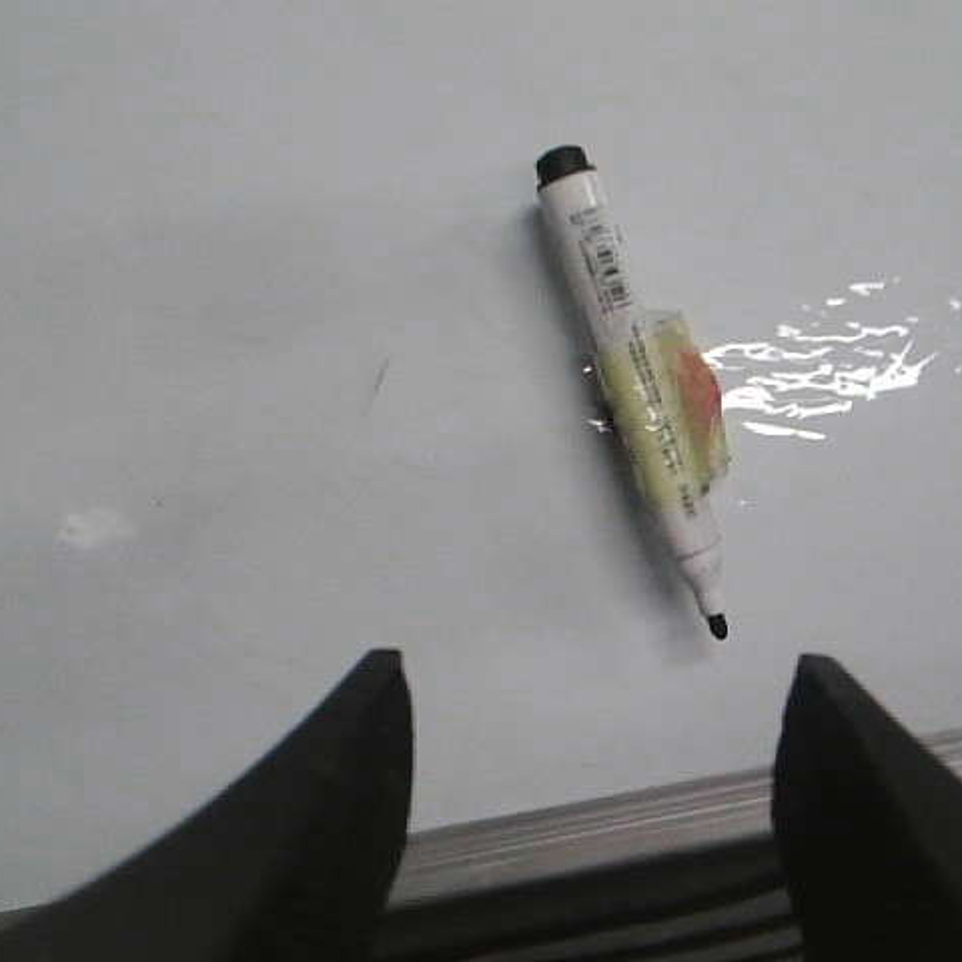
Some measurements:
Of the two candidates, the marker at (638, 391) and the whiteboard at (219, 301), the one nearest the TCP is the marker.
